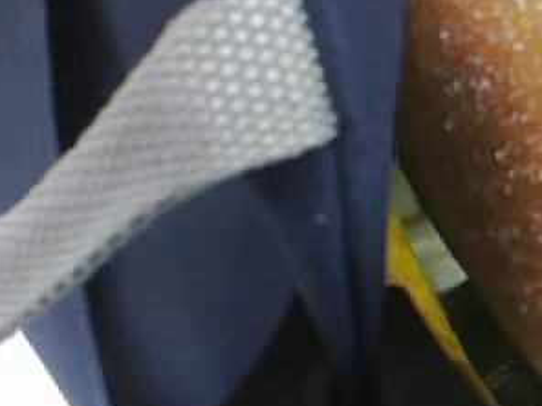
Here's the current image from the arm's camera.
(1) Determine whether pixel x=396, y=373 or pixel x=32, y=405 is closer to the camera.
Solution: pixel x=396, y=373
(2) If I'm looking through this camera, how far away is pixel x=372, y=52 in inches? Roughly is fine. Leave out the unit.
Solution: 4
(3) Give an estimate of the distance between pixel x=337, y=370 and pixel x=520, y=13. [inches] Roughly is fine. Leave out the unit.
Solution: 2
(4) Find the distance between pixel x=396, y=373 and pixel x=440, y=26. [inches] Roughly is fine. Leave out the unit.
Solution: 2
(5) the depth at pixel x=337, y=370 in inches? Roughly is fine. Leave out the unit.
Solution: 4
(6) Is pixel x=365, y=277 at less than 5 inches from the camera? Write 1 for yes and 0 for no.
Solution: 1
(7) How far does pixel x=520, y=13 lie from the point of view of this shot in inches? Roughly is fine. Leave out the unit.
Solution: 4
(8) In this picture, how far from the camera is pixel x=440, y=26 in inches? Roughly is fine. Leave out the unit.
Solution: 4
